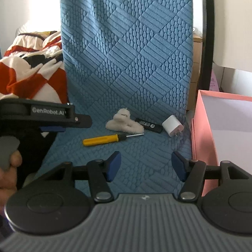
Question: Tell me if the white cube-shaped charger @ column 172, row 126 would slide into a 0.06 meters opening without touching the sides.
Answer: yes

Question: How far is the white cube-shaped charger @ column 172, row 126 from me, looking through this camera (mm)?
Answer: 367 millimeters

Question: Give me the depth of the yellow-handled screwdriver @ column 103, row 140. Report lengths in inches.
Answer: 13.8 inches

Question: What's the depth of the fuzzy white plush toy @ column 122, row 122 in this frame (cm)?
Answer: 37.3 centimeters

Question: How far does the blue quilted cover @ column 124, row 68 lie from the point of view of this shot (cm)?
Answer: 34.1 centimeters

